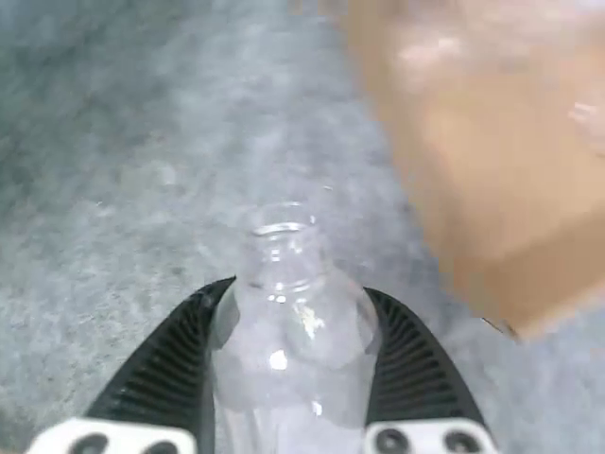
Prompt: Need depth of the surface at (x=281, y=154) from the camera.
Response: It's 20.0cm away.

Prompt: Is the surface at (x=389, y=371) nearer the camera than the surface at (x=39, y=143) is?
Response: yes

Prompt: Let me know the depth of the surface at (x=339, y=159).
Response: The camera is 20.6cm from the surface at (x=339, y=159).

